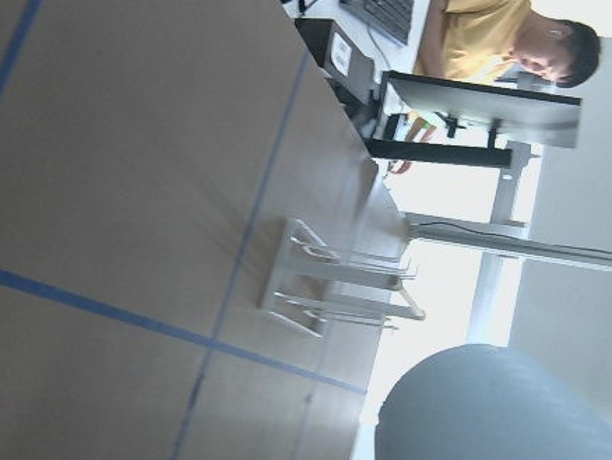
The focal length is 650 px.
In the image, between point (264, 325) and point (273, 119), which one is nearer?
point (273, 119)

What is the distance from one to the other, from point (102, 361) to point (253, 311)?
10.28 inches

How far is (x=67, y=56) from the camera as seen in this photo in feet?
1.57

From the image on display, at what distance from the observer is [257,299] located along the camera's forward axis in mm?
806

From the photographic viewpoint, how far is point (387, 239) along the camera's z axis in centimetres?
127.5

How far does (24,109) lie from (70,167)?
0.194ft

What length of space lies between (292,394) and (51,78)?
2.046ft

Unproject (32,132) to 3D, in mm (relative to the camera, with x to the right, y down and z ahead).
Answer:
(-190, -68, 462)

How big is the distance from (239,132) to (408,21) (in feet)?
2.85

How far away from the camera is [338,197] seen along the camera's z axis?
1.01m

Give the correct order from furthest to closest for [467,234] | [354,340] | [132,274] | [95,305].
[467,234], [354,340], [132,274], [95,305]

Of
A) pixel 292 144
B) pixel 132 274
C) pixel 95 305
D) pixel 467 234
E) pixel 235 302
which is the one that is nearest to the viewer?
pixel 95 305

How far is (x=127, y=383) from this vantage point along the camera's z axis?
0.60m

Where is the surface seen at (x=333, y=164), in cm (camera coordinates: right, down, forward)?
(4.1, -9.8, 96.1)

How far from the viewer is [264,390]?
864 millimetres

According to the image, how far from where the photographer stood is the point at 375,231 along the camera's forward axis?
46.95 inches

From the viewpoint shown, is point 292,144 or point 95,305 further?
point 292,144

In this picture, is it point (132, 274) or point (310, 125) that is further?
point (310, 125)

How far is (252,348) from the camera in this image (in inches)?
32.02

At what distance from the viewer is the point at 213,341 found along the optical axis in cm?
72.2

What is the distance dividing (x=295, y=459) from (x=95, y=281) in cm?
58.8

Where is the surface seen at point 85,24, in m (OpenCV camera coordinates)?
(-0.164, -0.154, 0.491)

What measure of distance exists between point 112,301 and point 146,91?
181 mm
